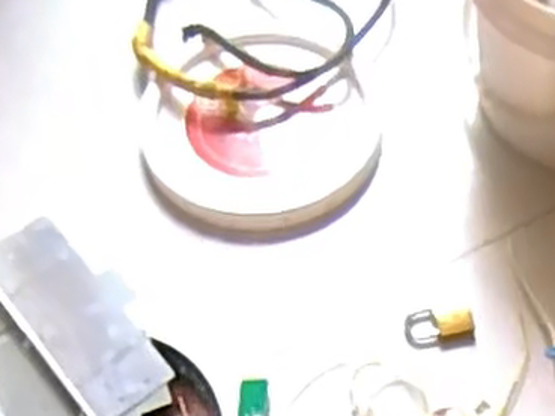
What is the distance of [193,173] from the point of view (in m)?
1.019

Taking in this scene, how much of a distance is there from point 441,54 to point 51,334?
444 millimetres

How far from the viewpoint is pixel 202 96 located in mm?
1052

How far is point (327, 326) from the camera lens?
92.3 cm

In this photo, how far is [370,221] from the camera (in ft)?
3.230

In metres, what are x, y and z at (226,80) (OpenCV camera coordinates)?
(-0.045, -0.119, 1.057)

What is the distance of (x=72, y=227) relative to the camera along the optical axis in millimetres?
980

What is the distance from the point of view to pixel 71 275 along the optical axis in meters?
0.948

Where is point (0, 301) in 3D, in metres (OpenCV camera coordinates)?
(-0.224, 0.079, 0.928)

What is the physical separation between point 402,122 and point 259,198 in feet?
0.513

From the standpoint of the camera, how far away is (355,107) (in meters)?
1.041

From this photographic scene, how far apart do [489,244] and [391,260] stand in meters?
0.089

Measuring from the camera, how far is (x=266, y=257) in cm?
96.7

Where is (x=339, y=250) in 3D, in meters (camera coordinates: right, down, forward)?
(0.057, 0.038, 0.969)

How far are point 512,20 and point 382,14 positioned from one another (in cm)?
24.3

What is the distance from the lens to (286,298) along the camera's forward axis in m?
0.943

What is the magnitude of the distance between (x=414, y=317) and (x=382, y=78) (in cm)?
25.5

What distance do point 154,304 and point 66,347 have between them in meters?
0.079
